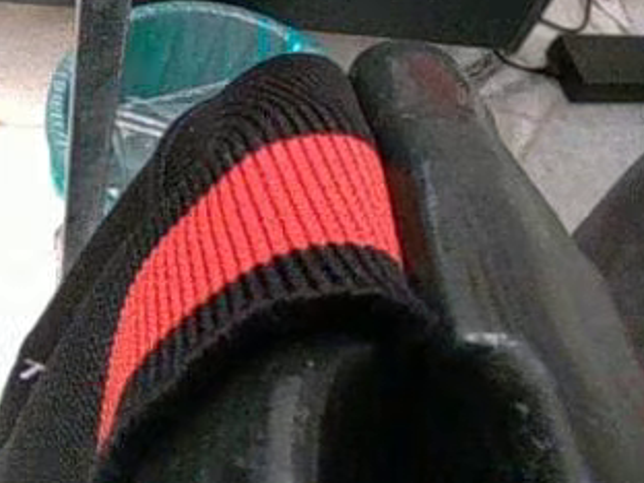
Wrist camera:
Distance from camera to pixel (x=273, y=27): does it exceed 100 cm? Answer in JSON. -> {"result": false}
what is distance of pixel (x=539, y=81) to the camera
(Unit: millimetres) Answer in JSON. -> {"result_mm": 1159}
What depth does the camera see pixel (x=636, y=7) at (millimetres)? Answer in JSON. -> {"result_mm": 1304}
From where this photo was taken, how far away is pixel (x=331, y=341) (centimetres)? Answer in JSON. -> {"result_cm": 7.9}
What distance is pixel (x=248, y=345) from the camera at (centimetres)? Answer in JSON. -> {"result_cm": 7.9}
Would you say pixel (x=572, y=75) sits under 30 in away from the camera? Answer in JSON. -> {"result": false}
